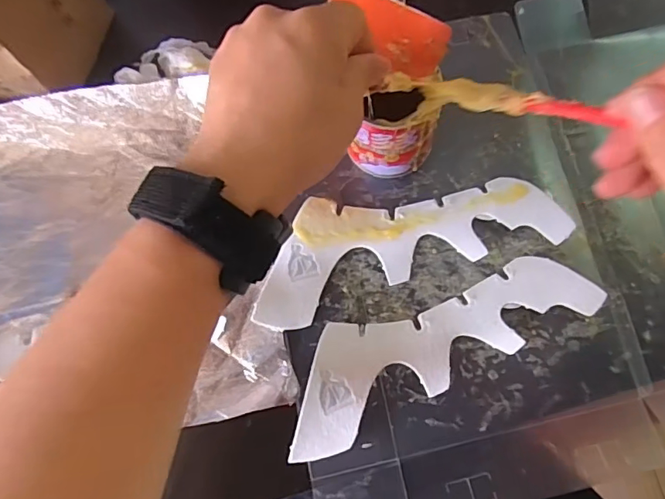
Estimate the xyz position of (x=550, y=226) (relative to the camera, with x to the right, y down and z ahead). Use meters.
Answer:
(0.154, -0.016, 0.340)

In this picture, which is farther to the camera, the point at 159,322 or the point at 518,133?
the point at 518,133

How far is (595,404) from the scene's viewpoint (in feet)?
1.009

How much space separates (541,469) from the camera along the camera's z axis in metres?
0.297

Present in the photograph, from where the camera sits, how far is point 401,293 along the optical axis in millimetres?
344

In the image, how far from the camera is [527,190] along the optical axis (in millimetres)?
348

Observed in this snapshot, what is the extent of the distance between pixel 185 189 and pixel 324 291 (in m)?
0.166

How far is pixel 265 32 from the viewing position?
8.79 inches

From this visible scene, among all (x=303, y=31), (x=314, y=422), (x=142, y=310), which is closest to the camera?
(x=142, y=310)

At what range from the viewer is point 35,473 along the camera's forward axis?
0.572ft

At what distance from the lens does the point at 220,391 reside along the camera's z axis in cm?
33.6

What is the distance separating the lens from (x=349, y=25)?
242 millimetres

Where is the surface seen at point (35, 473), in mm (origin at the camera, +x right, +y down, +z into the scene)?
(-94, 73, 174)

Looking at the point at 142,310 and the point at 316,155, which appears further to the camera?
the point at 316,155

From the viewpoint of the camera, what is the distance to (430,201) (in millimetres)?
360

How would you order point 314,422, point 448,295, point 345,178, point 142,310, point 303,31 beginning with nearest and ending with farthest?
point 142,310, point 303,31, point 314,422, point 448,295, point 345,178

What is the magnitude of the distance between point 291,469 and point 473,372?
13.2 cm

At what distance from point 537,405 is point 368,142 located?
0.663 feet

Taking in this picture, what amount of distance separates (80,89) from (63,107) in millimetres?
17

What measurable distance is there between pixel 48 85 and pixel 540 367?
386 mm

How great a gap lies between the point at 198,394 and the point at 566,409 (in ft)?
0.785

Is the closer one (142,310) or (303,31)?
(142,310)

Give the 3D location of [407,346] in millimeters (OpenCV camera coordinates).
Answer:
(50, 63, 324)
